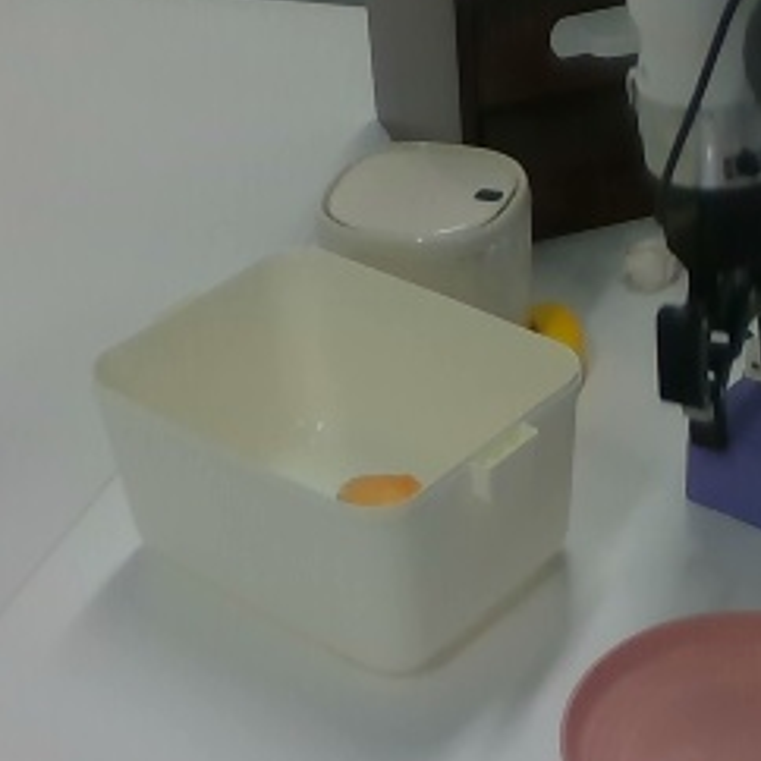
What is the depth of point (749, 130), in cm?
99.8
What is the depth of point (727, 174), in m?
1.01
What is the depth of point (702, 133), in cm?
100.1
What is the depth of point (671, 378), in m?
1.07
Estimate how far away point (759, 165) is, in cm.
101.1
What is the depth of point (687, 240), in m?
1.05
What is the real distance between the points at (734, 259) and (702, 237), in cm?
2.1
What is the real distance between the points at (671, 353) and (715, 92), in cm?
15.1
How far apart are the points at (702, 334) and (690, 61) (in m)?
0.15
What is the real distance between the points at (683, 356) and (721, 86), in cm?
15.4
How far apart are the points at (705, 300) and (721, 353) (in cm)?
3.5
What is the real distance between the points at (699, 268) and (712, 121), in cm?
9.5
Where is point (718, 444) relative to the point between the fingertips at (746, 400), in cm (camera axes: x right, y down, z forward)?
-2.2, 2.7, -3.6
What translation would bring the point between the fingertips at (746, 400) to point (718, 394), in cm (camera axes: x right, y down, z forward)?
-2.6, -0.2, -6.3
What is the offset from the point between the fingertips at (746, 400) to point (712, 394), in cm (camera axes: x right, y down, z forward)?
-3.0, -0.2, -6.5
